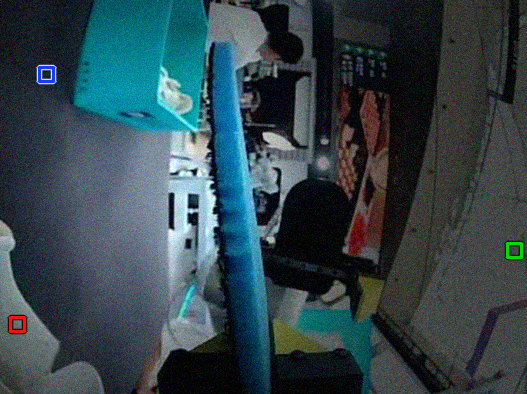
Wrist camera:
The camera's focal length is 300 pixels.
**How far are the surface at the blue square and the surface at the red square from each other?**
1.0 feet.

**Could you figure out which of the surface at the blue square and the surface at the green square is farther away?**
The surface at the green square.

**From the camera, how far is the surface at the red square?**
0.5 feet.

